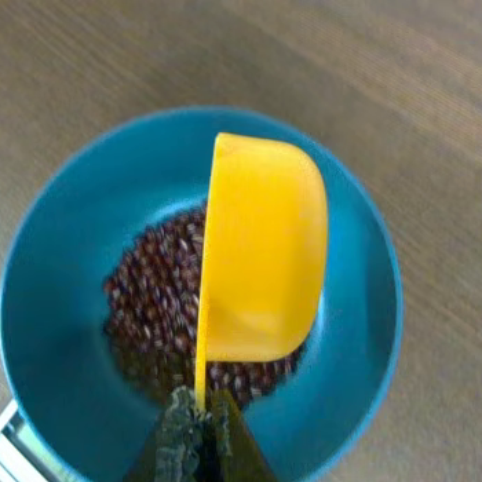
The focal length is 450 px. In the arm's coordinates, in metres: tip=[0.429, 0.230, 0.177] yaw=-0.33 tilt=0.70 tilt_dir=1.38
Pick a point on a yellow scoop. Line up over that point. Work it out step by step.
Yellow scoop: at (263, 259)
Where the gripper would land: (241, 382)
Error right in the image ≈ 0.013 m
Error up in the image ≈ 0.032 m
Image right, in the arm's axes = (cos(yaw), sin(yaw)) = (cos(-0.33), sin(-0.33)) = (0.946, -0.324)
Image up, in the arm's axes = (-sin(yaw), cos(yaw)) = (0.324, 0.946)
Move = error right × image right + error up × image up = 0.013 × (0.946, -0.324) + 0.032 × (0.324, 0.946) = (0.023, 0.026) m
Target = tip + move = (0.429, 0.230) + (0.023, 0.026) = (0.452, 0.256) m
Distance to move = √(0.023² + 0.026²) = 0.035 m
Lined up already (within 0.02 m)? 0.035 ≥ 0.02, so no
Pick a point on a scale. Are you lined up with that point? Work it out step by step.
Scale: at (25, 467)
Where the gripper would land: (241, 382)
Error right in the image ≈ -0.126 m
Error up in the image ≈ -0.049 m
Image right, in the arm's axes = (cos(yaw), sin(yaw)) = (cos(-0.33), sin(-0.33)) = (0.946, -0.324)
Image up, in the arm's axes = (-sin(yaw), cos(yaw)) = (0.324, 0.946)
Move = error right × image right + error up × image up = -0.126 × (0.946, -0.324) + (-0.049) × (0.324, 0.946) = (-0.135, -0.006) m
Target = tip + move = (0.429, 0.230) + (-0.135, -0.006) = (0.294, 0.224) m
Distance to move = √((-0.135)² + (-0.006)²) = 0.135 m
Lined up (within 0.02 m)? 0.135 ≥ 0.02, so no
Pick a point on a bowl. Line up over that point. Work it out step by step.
Bowl: at (135, 176)
Where the gripper would land: (241, 382)
Error right in the image ≈ -0.051 m
Error up in the image ≈ 0.104 m
Image right, in the arm's axes = (cos(yaw), sin(yaw)) = (cos(-0.33), sin(-0.33)) = (0.946, -0.324)
Image up, in the arm's axes = (-sin(yaw), cos(yaw)) = (0.324, 0.946)
Move = error right × image right + error up × image up = -0.051 × (0.946, -0.324) + 0.104 × (0.324, 0.946) = (-0.015, 0.115) m
Target = tip + move = (0.429, 0.230) + (-0.015, 0.115) = (0.414, 0.345) m
Distance to move = √((-0.015)² + 0.115²) = 0.116 m
Lined up already (within 0.02 m)? 0.116 ≥ 0.02, so no
